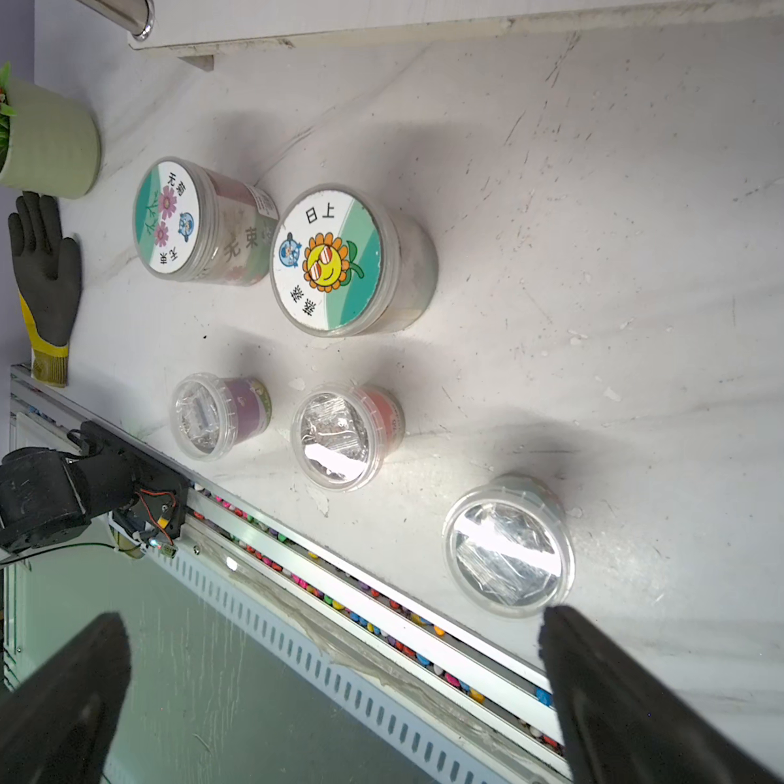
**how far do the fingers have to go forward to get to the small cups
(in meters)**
Roughly 0.191 m

